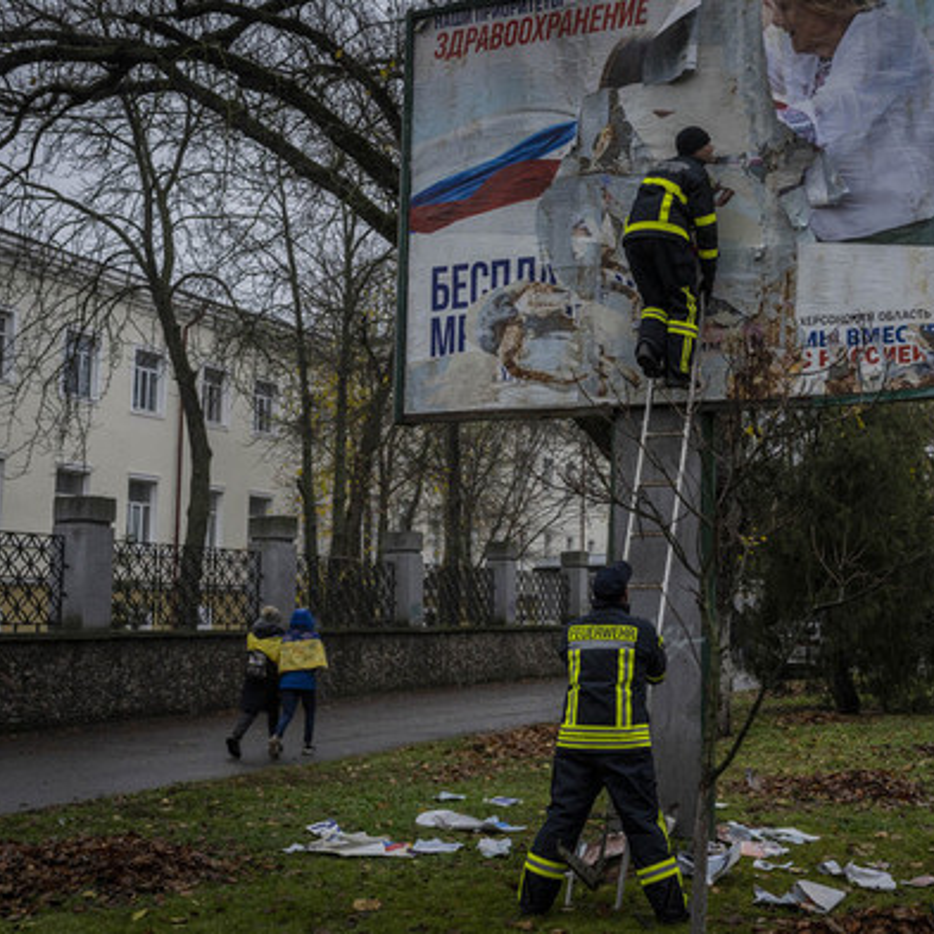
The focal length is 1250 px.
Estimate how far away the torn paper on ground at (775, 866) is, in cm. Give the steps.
Edges: (752, 866), (803, 869)
True size ≈ 30.7 cm
Apparent size = √((803 - 752)² + (869 - 866)²) = 51 px
Depth = focal length · true size / apparent size = 1250 · 30.7 / 51 = 752.5 cm
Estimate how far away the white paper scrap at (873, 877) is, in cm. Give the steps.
Edges: (843, 872), (897, 885)
True size ≈ 32.2 cm
Apparent size = √((897 - 843)² + (885 - 872)²) = 56 px
Depth = focal length · true size / apparent size = 1250 · 32.2 / 56 = 718.8 cm
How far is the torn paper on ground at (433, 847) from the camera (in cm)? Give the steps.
Edges: (410, 848), (462, 845)
True size ≈ 34.3 cm
Apparent size = √((462 - 410)² + (848 - 845)²) = 52 px
Depth = focal length · true size / apparent size = 1250 · 34.3 / 52 = 824.5 cm
